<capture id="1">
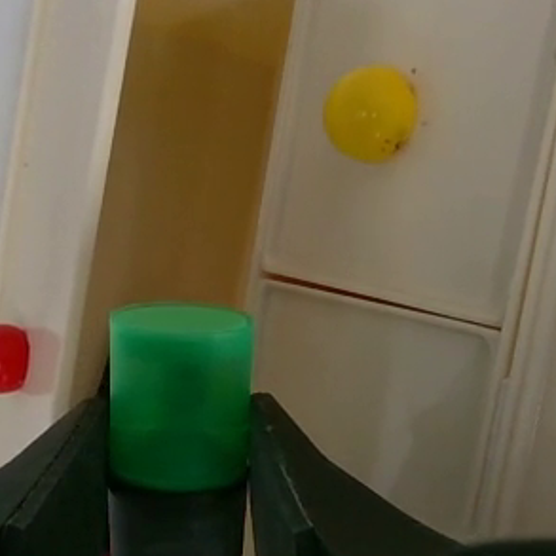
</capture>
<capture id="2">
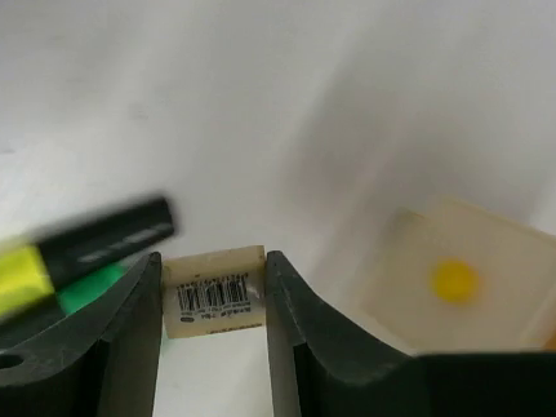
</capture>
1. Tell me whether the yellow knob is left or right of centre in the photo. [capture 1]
right
